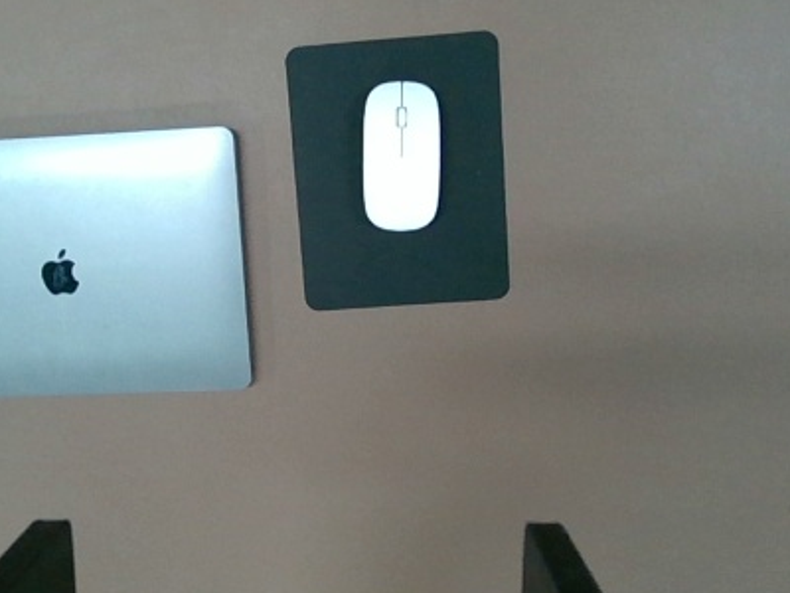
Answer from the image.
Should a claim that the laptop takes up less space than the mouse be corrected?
yes
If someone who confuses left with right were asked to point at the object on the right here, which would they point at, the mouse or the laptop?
the laptop
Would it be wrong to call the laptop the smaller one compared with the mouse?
yes
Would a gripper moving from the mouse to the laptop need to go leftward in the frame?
yes
